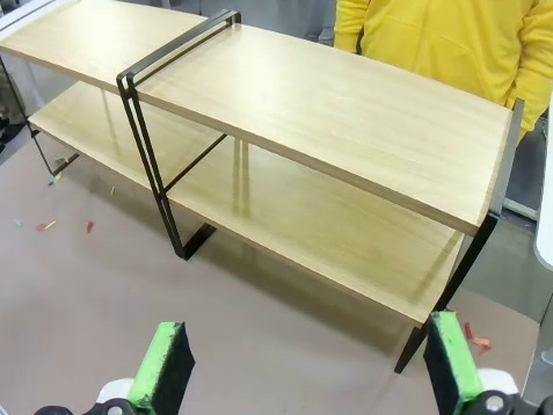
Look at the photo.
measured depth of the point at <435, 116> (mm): 411
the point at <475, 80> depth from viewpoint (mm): 623
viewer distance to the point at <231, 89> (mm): 446
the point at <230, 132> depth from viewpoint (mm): 412
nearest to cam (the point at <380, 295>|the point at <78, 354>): point at <380, 295>
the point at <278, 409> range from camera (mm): 542
